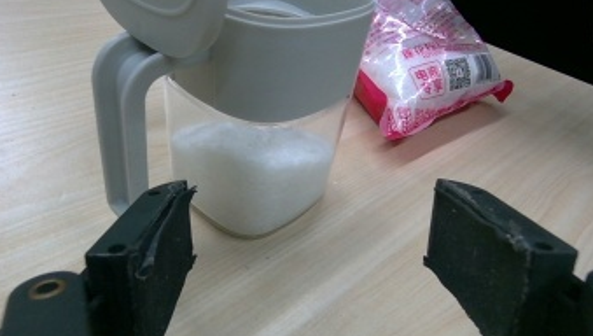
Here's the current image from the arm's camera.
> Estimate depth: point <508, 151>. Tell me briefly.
Maybe 0.282 meters.
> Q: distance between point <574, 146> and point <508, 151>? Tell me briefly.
About 0.065 meters apart.
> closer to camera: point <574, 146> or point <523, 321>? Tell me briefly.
Should be point <523, 321>.
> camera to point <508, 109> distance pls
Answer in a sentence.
I'd estimate 0.335 meters.
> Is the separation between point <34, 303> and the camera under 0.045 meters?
no
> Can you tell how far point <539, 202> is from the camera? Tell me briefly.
Somewhere near 0.241 meters.
